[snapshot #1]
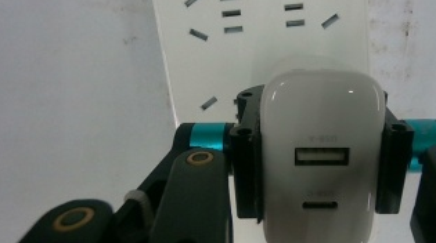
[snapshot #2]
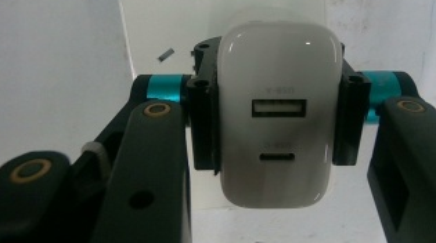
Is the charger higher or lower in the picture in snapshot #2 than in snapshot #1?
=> higher
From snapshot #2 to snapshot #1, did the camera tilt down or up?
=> up
